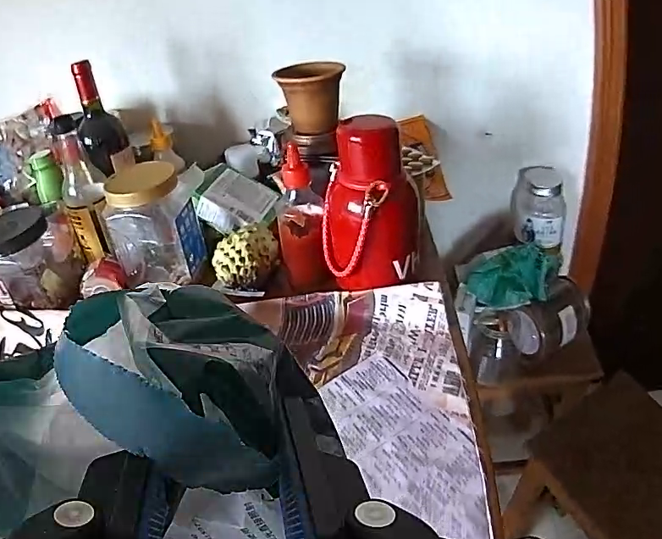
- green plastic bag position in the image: 145,395
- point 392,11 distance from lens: 28.3 inches
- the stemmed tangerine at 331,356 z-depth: Can't see any stemmed tangerine
